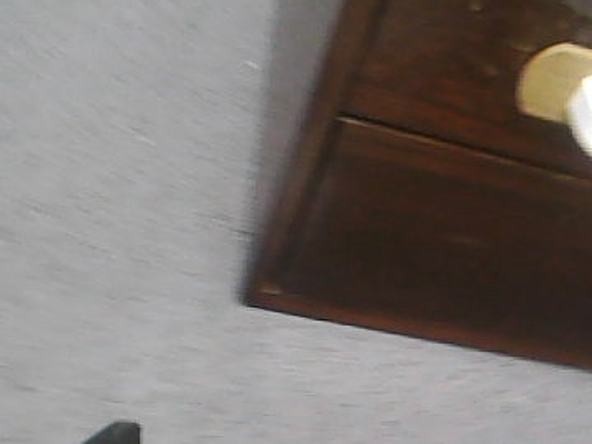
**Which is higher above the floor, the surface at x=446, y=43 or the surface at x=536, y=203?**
The surface at x=446, y=43

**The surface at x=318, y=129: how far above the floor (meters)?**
0.107 metres

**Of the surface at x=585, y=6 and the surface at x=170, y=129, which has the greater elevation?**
The surface at x=585, y=6

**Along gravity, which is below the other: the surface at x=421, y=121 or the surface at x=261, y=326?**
The surface at x=261, y=326

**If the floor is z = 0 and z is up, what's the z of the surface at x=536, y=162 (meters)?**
0.118 metres

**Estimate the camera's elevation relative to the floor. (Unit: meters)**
0.288 metres

